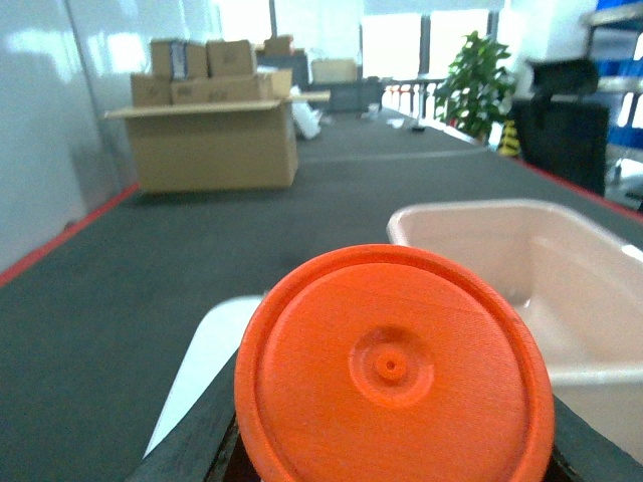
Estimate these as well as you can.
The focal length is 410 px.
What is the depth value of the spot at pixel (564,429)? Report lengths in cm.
6.3cm.

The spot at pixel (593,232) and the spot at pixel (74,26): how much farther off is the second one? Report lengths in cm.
63.4cm.

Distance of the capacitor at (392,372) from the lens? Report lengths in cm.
6.5cm.

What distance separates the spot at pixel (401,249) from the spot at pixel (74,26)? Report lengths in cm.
136.6cm.

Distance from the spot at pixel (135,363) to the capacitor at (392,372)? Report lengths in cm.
53.8cm.

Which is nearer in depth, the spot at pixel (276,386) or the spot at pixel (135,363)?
The spot at pixel (276,386).

